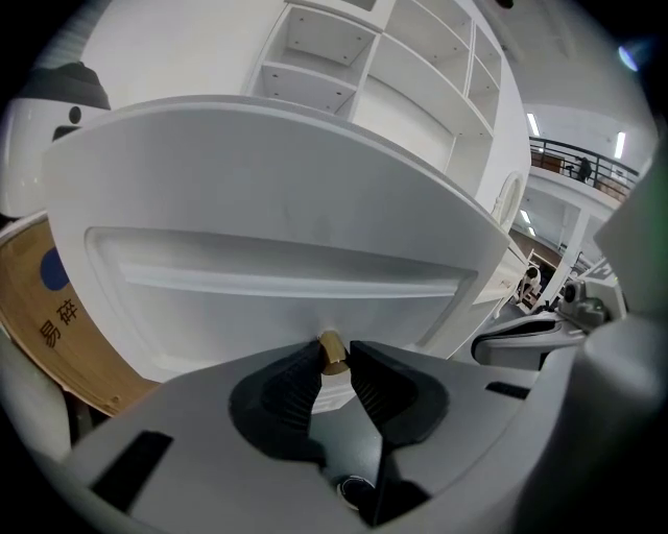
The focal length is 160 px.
The z-distance from the camera to the spot at [314, 314] is 9.7 centimetres.
Seen from the camera, of the spot at [457, 177] and the spot at [415, 363] the further one is the spot at [457, 177].
The estimated depth of the spot at [314, 346] from the camera is 9.3 centimetres.
The depth of the spot at [347, 323] is 10.7 centimetres.
The estimated depth of the spot at [271, 329] from the camera is 9.4 centimetres.
From the lens, the spot at [291, 332] is about 9.9 centimetres away.
Straight-line distance, the spot at [271, 329] to the spot at [291, 332]: 1.3 centimetres.
